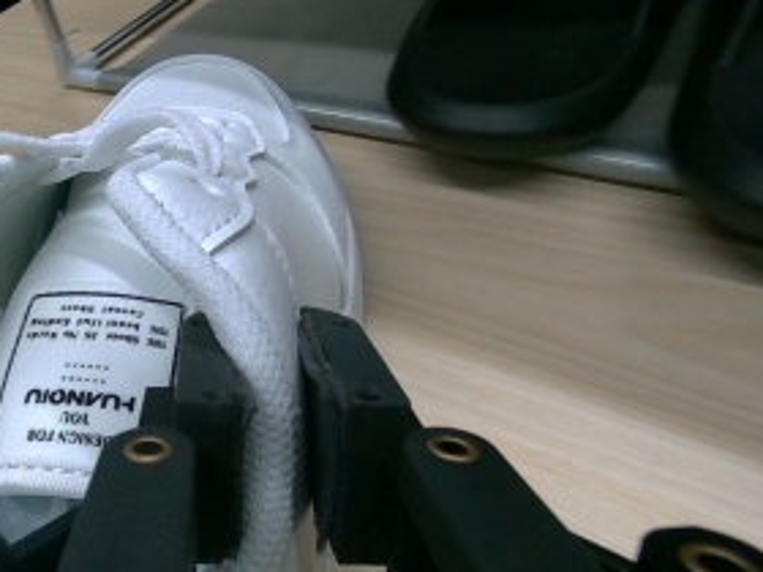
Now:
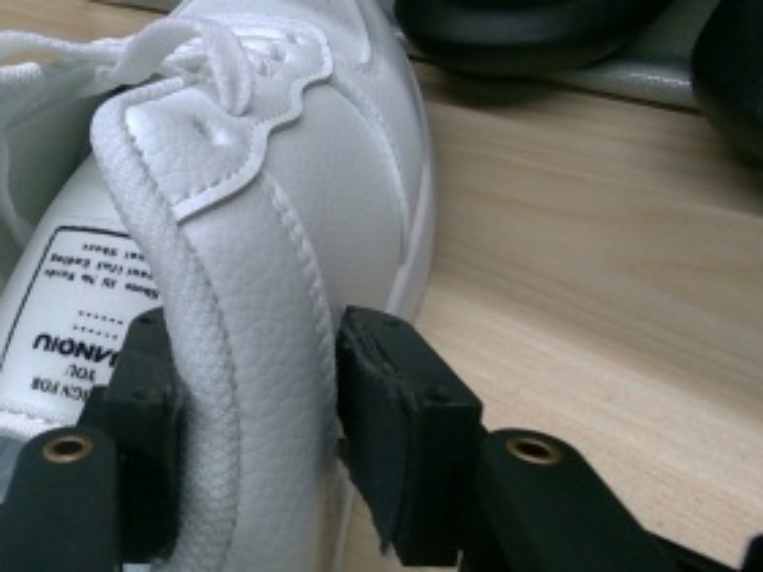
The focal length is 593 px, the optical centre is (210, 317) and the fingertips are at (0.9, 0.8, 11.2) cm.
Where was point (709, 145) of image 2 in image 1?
[691, 221]
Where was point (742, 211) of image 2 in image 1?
[731, 279]
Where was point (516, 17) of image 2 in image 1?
[504, 110]
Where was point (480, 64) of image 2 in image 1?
[475, 149]
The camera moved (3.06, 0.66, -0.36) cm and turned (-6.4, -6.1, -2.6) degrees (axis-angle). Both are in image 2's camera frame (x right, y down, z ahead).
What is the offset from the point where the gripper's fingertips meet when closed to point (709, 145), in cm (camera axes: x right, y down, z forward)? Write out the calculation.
In image 1: (691, 221)
Lens distortion: small
Corrected for the turn = (691, 221) rotated by (6.4, 6.1, 2.6) degrees = (826, 164)
Parallax in x = 826 - 709 = 117 px
Pixels from centre = 826 - 210 = 616 px
Depth = (focal length · move right - pixels from centre · move ahead) / parallax = (593 · 3.06 - 616 · (-0.36)) / 117 = (1814.58 - (-221.76)) / 117 = 2036.34 / 117 = 17.4 cm
Right of the camera ≈ 14.8 cm
Down from the camera ≈ -5.1 cm
Offset = (right, down, depth) - fingertips = (14.8, -5.1, 17.4) - (0.9, 0.8, 11.2) = (13.9, -5.9, 6.2) cm
Would closing now pinch that exact spot? no
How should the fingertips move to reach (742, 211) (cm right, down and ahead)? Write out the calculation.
In image 1: (731, 279)
Lens distortion: small
Corrected for the turn = (731, 279) rotated by (6.4, 6.1, 2.6) degrees = (866, 232)
Parallax in x = 866 - 742 = 124 px
Pixels from centre = 866 - 210 = 656 px
Depth = (focal length · move right - pixels from centre · move ahead) / parallax = (593 · 3.06 - 656 · (-0.36)) / 124 = (1814.58 - (-236.16)) / 124 = 2050.74 / 124 = 16.5 cm
Right of the camera ≈ 15.0 cm
Down from the camera ≈ -3.0 cm
Offset = (right, down, depth) - fingertips = (15.0, -3.0, 16.5) - (0.9, 0.8, 11.2) = (14.1, -3.8, 5.3) cm
Would closing now pinch that exact spot? no
